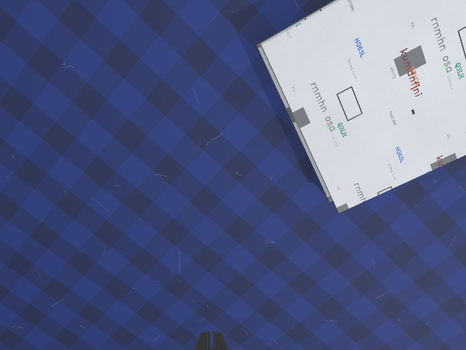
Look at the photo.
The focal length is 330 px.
- fingertips to the book at (393,87): 11 centimeters to the right, 7 centimeters up, 12 centimeters forward
- the spot at pixel (366,256) lateral offset from jaws: 12 centimeters to the right
- the spot at pixel (149,226) lateral side relative to the gripper: left
- TCP lateral offset to the spot at pixel (258,225): 4 centimeters to the right
- fingers to the spot at pixel (366,256) forward along the tool axis: 14 centimeters
